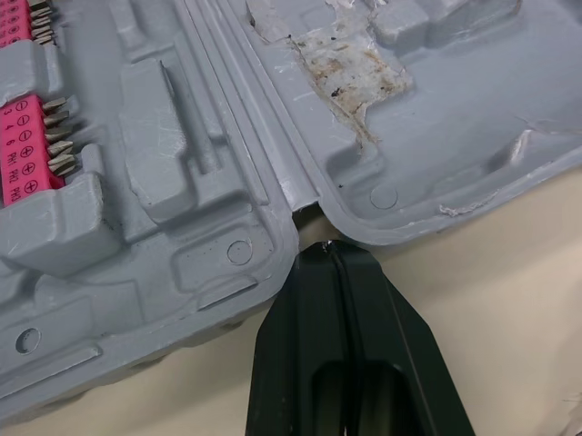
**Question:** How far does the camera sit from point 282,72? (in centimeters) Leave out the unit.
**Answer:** 11.9

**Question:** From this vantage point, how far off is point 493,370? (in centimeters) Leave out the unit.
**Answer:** 8.8

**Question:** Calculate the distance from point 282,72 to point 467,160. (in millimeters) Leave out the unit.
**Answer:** 65

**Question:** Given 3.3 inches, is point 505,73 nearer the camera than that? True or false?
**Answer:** False

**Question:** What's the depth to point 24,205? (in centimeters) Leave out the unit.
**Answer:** 10.9

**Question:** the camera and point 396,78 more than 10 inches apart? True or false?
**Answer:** False

